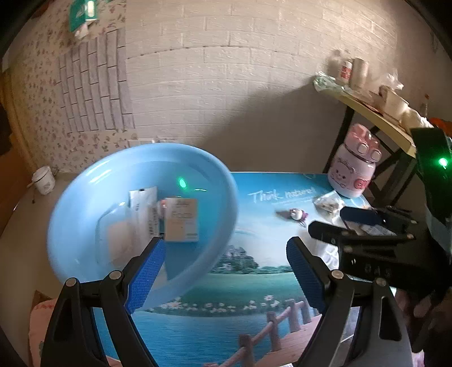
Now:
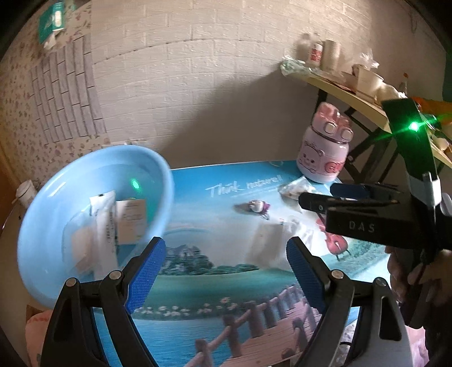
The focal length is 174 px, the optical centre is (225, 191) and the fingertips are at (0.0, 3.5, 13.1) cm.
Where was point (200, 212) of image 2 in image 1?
[244, 216]
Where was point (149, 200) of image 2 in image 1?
[200, 200]
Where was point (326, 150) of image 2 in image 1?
[356, 167]
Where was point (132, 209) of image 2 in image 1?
[182, 207]
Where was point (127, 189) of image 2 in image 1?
[171, 186]
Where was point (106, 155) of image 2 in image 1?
[152, 151]
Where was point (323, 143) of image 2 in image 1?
[354, 161]
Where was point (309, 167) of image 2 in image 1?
[340, 182]
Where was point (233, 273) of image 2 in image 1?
[276, 273]
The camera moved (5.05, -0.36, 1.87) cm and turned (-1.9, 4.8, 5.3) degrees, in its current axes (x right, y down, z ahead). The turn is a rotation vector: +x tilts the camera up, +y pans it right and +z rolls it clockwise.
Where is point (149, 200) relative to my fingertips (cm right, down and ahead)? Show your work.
In image 1: (200, 200)
Lens distortion: too large to triangulate
Depth by eye: about 22.9 cm
Right of the camera: about -10.8 cm
Down from the camera: about 1.3 cm
Offset = (right, down, depth) - fingertips = (-10.8, 1.3, 22.9) - (0.0, 3.5, 13.1) = (-10.8, -2.2, 9.8) cm
If I closed now, would that point be between the fingertips? no
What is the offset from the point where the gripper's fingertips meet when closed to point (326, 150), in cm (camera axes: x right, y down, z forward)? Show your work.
In image 1: (356, 167)
Lens distortion: too large to triangulate
Depth by eye: about 27.9 cm
Right of the camera: about 18.7 cm
Down from the camera: about -7.7 cm
Offset = (right, down, depth) - fingertips = (18.7, -7.7, 27.9) - (0.0, 3.5, 13.1) = (18.7, -11.2, 14.8) cm
If I closed now, would that point be between the fingertips? no
